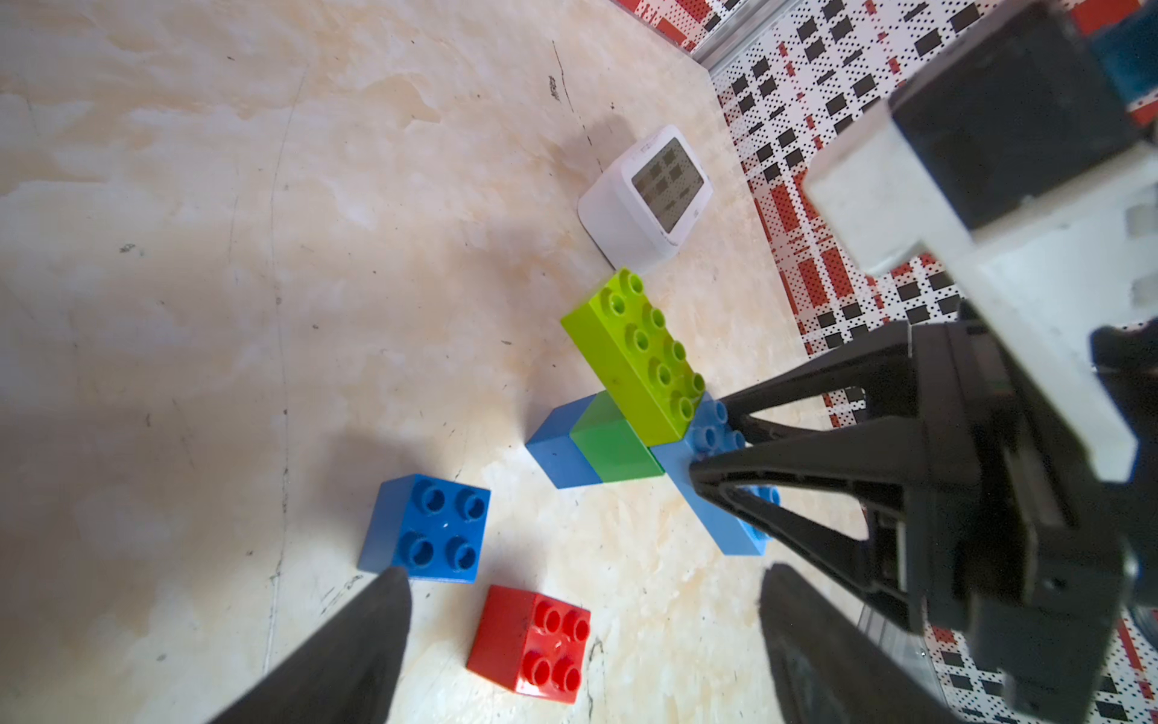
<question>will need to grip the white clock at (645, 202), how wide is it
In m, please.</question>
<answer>Best guess: 0.07 metres.</answer>
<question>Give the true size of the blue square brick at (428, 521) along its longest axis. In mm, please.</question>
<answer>Probably 44 millimetres.</answer>
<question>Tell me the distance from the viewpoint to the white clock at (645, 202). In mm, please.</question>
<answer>290 millimetres or so.</answer>
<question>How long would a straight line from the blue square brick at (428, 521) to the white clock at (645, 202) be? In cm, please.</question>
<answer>Somewhere around 24 centimetres.</answer>
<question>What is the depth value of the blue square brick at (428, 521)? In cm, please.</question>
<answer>Depth: 14 centimetres.</answer>
